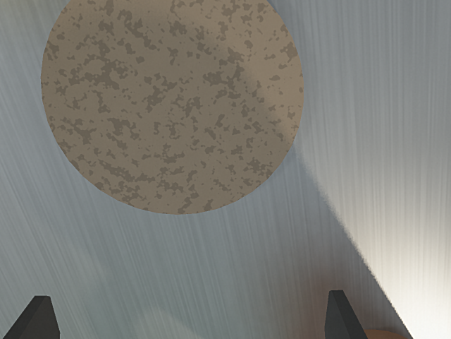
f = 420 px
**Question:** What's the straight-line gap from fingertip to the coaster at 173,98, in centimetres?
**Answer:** 7.5 cm

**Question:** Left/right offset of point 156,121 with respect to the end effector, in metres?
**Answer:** 0.016 m left

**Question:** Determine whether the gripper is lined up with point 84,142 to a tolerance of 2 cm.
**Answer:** nope

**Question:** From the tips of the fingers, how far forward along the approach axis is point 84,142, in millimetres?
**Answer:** 63 mm

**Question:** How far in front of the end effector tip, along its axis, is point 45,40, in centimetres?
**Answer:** 6.8 cm

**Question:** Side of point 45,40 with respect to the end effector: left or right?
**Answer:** left

